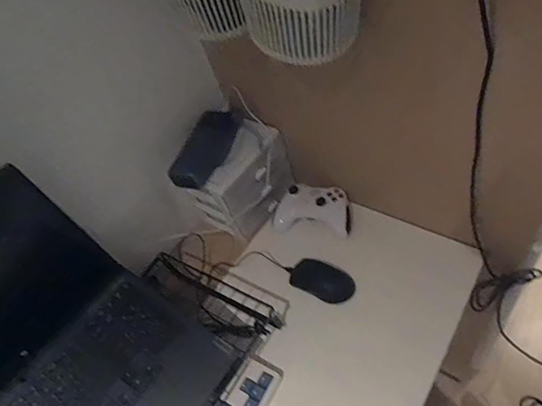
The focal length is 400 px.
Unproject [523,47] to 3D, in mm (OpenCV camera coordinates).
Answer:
(279, -173, 412)

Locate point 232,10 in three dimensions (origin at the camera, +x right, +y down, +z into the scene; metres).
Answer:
(-0.043, -0.228, 0.487)

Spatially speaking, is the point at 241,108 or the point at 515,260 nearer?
the point at 515,260

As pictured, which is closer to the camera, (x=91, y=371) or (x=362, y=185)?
(x=91, y=371)

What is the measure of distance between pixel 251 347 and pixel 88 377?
229mm

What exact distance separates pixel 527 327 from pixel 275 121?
1240 millimetres

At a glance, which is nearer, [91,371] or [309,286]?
[91,371]

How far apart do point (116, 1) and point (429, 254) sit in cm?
67.7

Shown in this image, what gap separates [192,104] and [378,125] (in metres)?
0.361

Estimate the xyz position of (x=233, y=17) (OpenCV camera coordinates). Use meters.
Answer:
(-0.042, -0.222, 0.494)

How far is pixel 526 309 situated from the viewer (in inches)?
52.73

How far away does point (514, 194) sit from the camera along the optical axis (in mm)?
553

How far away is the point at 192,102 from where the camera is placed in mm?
781

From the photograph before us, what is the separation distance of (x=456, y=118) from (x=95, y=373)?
0.617m

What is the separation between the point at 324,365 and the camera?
2.030 ft

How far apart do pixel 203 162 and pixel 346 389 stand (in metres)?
0.434

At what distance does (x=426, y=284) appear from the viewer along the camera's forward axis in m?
0.658

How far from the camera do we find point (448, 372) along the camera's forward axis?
1252mm

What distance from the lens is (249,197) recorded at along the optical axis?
0.732m

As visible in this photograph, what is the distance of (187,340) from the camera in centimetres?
58.9

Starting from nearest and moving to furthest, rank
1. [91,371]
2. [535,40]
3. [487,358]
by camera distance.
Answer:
1. [535,40]
2. [91,371]
3. [487,358]

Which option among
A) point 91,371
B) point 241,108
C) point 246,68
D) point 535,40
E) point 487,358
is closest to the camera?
point 535,40

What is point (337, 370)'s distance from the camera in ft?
2.014
